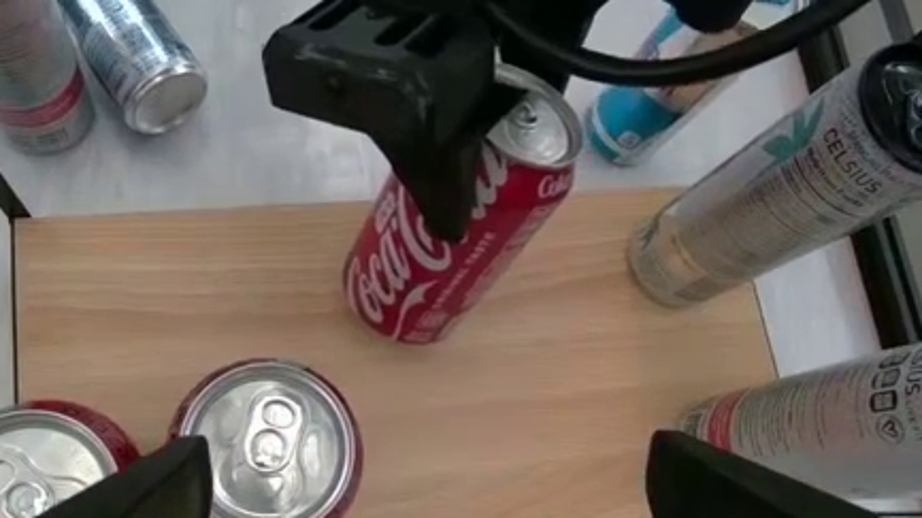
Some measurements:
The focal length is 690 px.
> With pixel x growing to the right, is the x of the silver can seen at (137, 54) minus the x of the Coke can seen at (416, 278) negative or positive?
Negative
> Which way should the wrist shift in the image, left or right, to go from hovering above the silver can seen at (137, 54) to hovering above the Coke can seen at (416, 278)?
Right
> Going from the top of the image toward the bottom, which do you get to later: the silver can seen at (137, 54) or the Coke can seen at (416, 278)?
The Coke can
